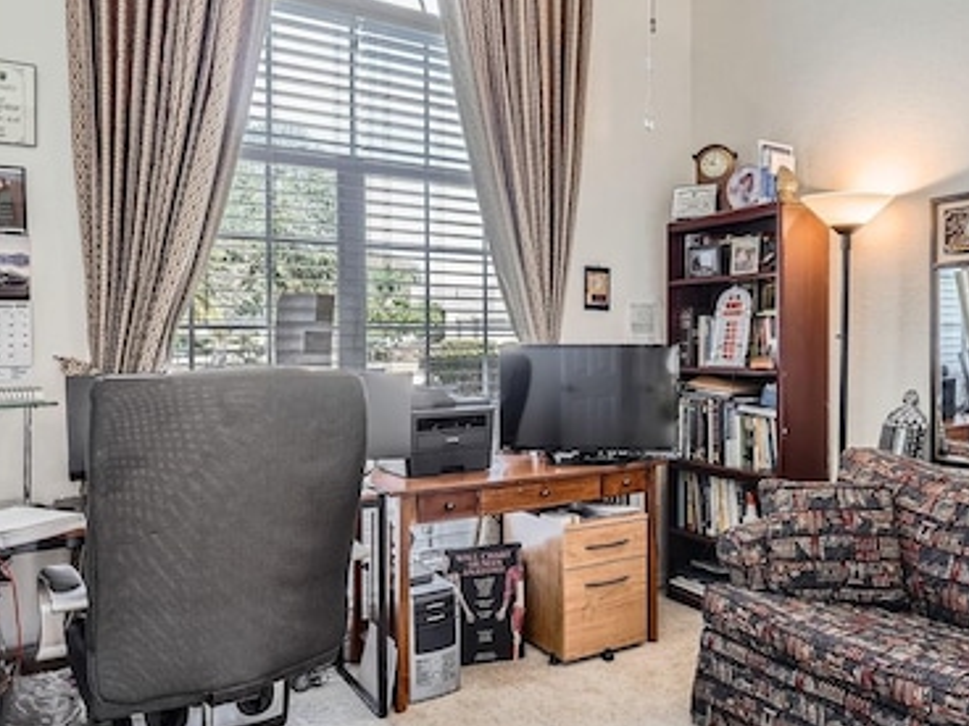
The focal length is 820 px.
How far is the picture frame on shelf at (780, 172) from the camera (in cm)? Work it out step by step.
Edges: (775, 141), (781, 200)
True size ≈ 26.9 cm
Size in pixels = √((781 - 775)² + (200 - 141)²) = 59 px
Depth = focal length · true size / size in pixels = 820 · 26.9 / 59 = 373.9 cm
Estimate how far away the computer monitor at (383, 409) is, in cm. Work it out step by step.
Edges: (387, 371), (387, 460)
True size ≈ 32.7 cm
Size in pixels = 460 - 371 = 89 px
Depth = focal length · true size / size in pixels = 820 · 32.7 / 89 = 301.3 cm
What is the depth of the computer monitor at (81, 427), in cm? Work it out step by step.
Edges: (84, 373), (71, 482)
True size ≈ 34.9 cm
Size in pixels = √((84 - 71)² + (482 - 373)²) = 110 px
Depth = focal length · true size / size in pixels = 820 · 34.9 / 110 = 260.2 cm
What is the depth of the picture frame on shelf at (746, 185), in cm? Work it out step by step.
Edges: (722, 192), (777, 192)
True size ≈ 25.3 cm
Size in pixels = 777 - 722 = 55 px
Depth = focal length · true size / size in pixels = 820 · 25.3 / 55 = 377.2 cm
